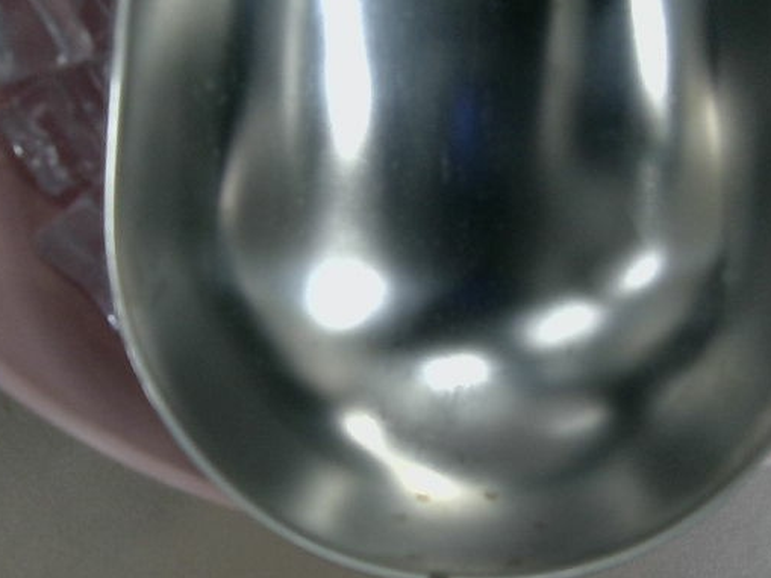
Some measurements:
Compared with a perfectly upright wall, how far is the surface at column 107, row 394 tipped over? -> 12 degrees.
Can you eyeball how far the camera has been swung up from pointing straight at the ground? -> 23 degrees.
